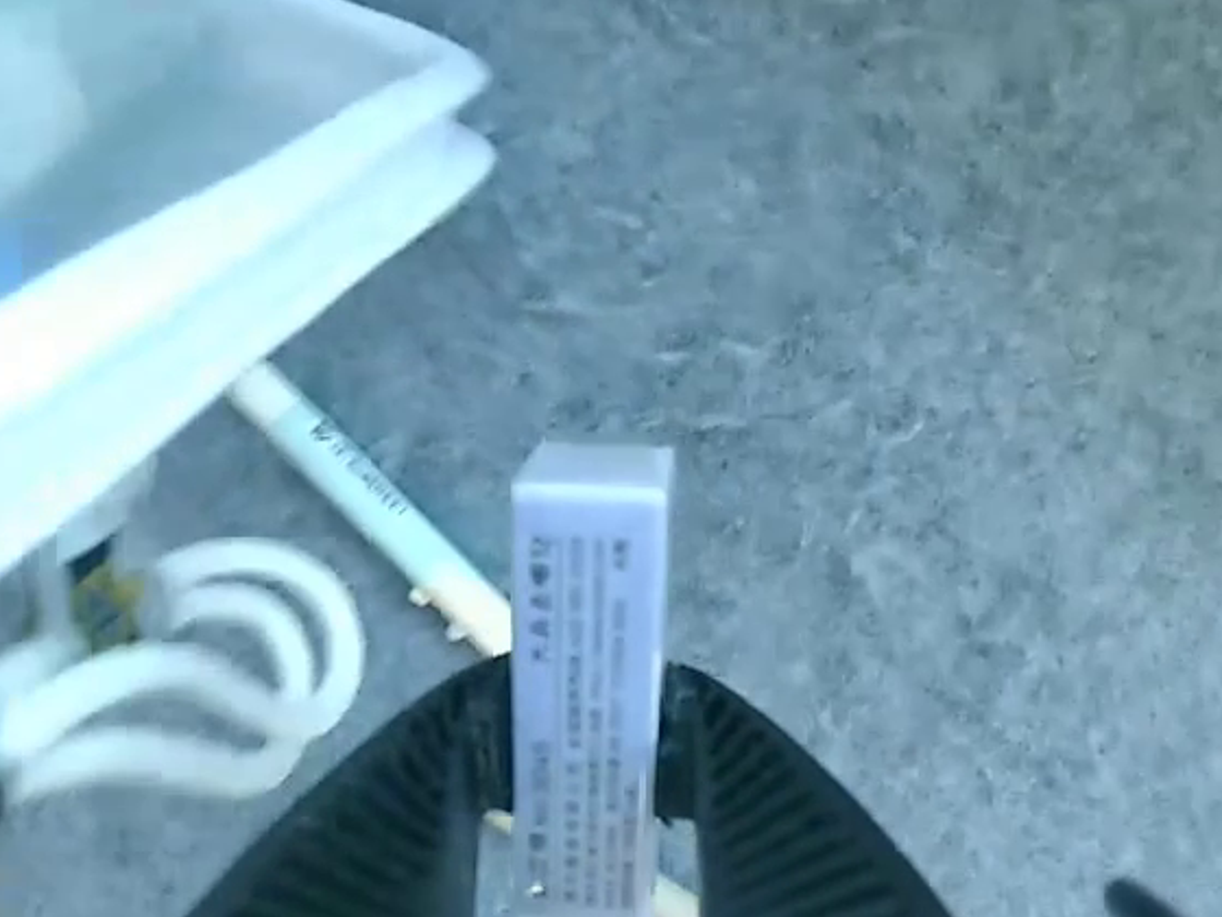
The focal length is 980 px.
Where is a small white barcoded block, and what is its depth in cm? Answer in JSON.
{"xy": [588, 501], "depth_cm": 10.2}
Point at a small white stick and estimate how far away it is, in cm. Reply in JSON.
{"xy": [448, 584], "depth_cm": 22.4}
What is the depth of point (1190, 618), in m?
0.235
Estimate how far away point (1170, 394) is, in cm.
22.4
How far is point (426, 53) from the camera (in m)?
0.208
